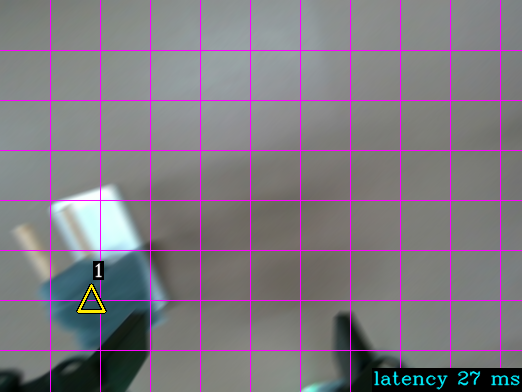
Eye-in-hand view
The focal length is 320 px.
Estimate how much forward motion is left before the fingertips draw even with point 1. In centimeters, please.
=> Roughly 28.5 cm
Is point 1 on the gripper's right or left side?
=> Left
